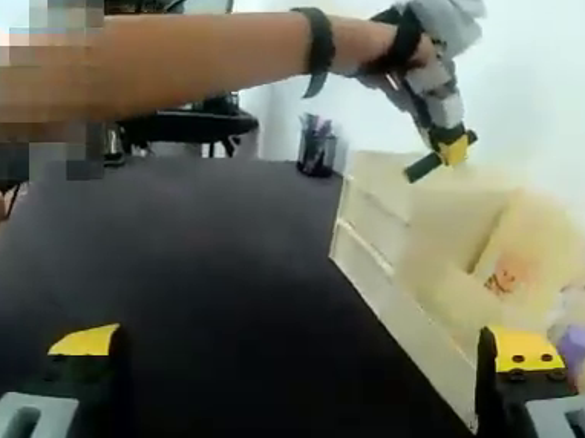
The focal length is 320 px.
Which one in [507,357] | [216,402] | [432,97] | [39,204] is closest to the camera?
[507,357]

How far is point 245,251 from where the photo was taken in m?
0.416

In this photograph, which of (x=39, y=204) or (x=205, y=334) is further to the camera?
(x=39, y=204)

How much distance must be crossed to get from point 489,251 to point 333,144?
49.8cm

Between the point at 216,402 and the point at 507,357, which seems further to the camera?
the point at 216,402

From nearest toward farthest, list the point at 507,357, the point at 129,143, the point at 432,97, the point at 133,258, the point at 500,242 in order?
1. the point at 507,357
2. the point at 432,97
3. the point at 500,242
4. the point at 133,258
5. the point at 129,143

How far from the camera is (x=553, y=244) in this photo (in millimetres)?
236

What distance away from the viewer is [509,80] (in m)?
0.344

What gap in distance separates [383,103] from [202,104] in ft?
3.321

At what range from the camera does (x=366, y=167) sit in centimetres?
34.1

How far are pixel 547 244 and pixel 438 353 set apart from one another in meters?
0.150

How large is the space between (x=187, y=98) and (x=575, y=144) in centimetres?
41.6

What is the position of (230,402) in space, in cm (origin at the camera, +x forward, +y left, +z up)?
(21.5, 4.7, -13.9)

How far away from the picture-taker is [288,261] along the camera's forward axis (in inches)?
16.28

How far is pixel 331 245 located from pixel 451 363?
264mm

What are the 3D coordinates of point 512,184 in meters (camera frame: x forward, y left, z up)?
(0.365, -0.296, 0.039)

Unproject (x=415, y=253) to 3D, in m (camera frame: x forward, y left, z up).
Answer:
(0.293, -0.116, -0.035)

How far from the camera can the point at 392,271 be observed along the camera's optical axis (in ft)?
0.995

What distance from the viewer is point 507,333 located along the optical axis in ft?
0.300

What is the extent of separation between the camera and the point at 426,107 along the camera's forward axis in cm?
28.0

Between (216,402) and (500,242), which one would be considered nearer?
(216,402)

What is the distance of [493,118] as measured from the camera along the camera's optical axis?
1.250 feet

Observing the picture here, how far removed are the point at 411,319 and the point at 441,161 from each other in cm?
16.7
